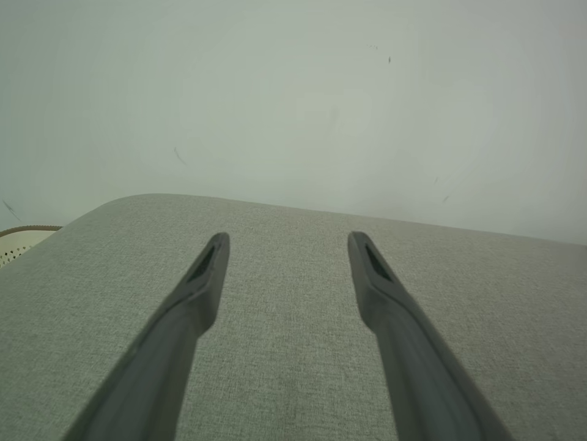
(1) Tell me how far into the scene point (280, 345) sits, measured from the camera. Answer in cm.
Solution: Point (280, 345) sits about 22.4 centimetres away.
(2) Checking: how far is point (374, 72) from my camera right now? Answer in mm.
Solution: It's 526 millimetres away.
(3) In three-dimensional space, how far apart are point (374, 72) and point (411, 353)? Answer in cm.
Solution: Best guess: 55.8 centimetres.
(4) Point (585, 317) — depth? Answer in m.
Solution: Close to 0.286 metres.
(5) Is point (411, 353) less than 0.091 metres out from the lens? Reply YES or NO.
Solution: YES
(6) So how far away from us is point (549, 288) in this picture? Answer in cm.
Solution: It's 32.7 centimetres away.
